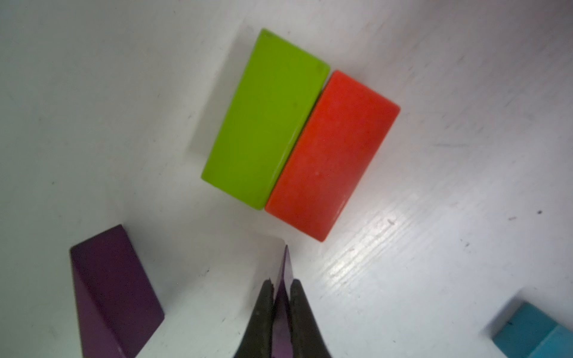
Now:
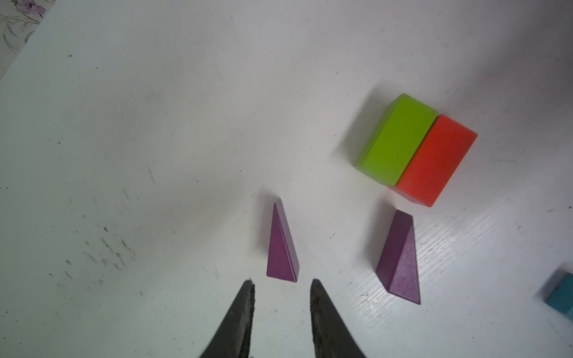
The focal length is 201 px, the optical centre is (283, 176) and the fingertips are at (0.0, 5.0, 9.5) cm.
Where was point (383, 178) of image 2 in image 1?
[245, 196]
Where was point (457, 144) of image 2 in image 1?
[364, 128]
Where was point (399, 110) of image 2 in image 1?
[256, 59]
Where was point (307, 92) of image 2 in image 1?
[135, 40]
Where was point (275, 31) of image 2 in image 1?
out of view
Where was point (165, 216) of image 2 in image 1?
out of view
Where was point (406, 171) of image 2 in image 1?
[278, 183]
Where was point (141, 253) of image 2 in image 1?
out of view
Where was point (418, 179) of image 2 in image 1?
[299, 196]
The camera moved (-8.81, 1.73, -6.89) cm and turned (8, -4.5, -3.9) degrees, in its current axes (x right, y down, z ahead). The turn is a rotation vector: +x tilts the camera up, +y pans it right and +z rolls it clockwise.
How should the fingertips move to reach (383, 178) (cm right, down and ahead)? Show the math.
Same point in image 1: (245, 196)
Lens distortion: small
Without the rotation = (245, 196) rotated by (-8, 4.5, 3.9) degrees = (258, 222)
Parallax in x = 258 - 383 = -125 px
Pixels from centre = 258 - 283 = -25 px
Depth = (focal length * move right - pixels from centre * move ahead) / parallax = (201 * (-8.81) - (-25) * (-6.89)) / (-125) = (-1770.81 - 172.25) / (-125) = -1943.06 / (-125) = 15.5 cm
Right of the camera = (x - centre x) * depth / focal length = (383 - 283) * 15.5 / 201 = 7.7 cm
Down from the camera = (y - centre y) * depth / focal length = (178 - 176) * 15.5 / 201 = 0.2 cm
Offset = (right, down, depth) - fingertips = (7.7, 0.2, 15.5) - (0.0, 5.0, 9.5) = (7.7, -4.8, 6.0) cm
Would the fingertips close on that exact spot? no
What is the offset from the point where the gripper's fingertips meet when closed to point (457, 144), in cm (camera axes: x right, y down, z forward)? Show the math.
Same point in image 1: (364, 128)
Lens distortion: small
Without the rotation = (364, 128) rotated by (-8, 4.5, 3.9) degrees = (383, 162)
Parallax in x = 383 - 457 = -74 px
Pixels from centre = 383 - 283 = 100 px
Depth = (focal length * move right - pixels from centre * move ahead) / parallax = (201 * (-8.81) - 100 * (-6.89)) / (-74) = (-1770.81 - (-689)) / (-74) = -1081.81 / (-74) = 14.6 cm
Right of the camera ≈ 12.7 cm
Down from the camera ≈ -2.1 cm
Offset = (right, down, depth) - fingertips = (12.7, -2.1, 14.6) - (0.0, 5.0, 9.5) = (12.7, -7.1, 5.1) cm
Would the fingertips close on that exact spot? no
